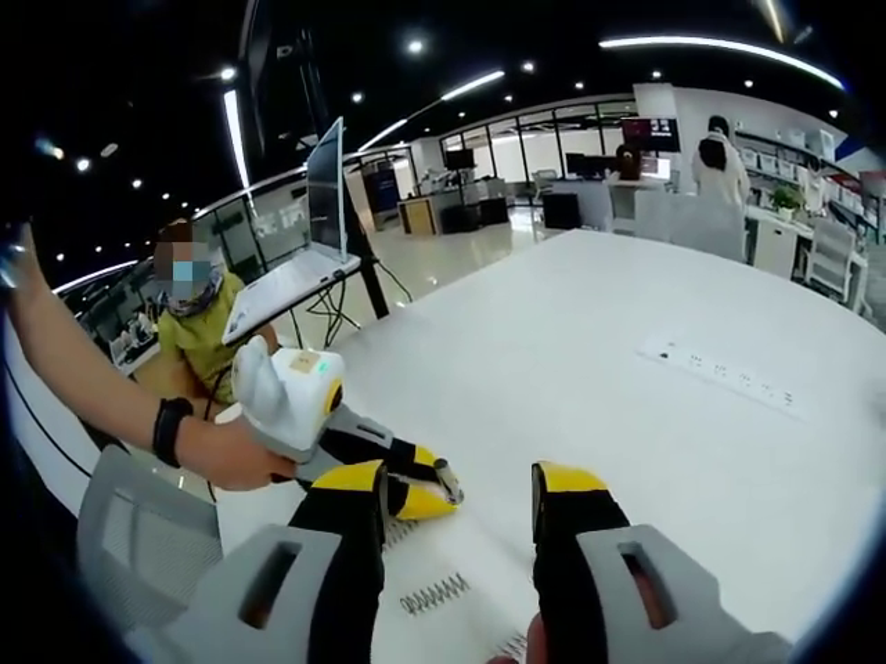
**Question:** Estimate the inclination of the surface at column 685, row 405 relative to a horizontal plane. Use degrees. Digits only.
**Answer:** 0

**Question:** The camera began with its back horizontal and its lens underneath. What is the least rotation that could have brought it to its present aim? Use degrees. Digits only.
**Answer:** 61

